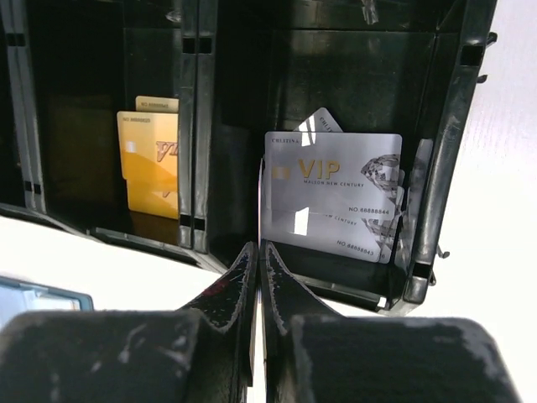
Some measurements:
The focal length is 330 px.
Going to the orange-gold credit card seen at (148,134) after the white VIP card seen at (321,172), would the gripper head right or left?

left

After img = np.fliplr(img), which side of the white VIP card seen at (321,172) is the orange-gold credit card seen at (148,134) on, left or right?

right

